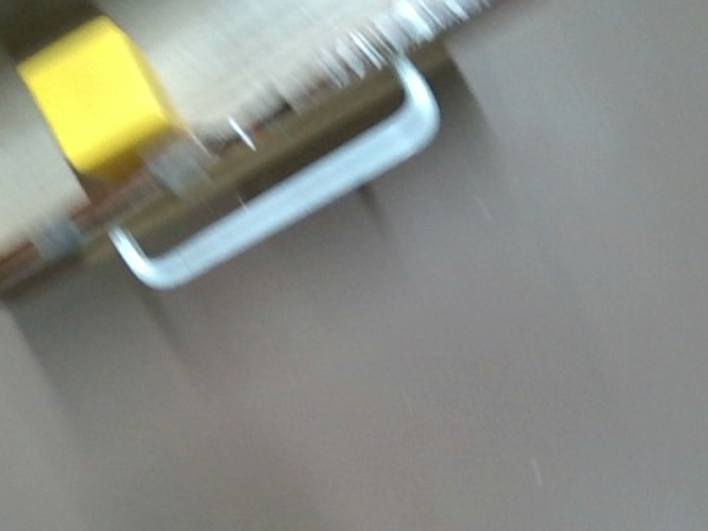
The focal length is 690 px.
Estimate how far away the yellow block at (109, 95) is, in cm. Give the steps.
Actual size ≈ 5.1 cm
Edges: (52, 127), (152, 72)
Size in pixels = √((152 - 52)² + (127 - 72)²) = 114 px
Depth = focal length × actual size / size in pixels = 690 × 5.1 / 114 = 30.9 cm
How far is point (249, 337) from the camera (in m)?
0.488
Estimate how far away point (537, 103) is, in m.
0.468
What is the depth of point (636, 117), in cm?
46.5
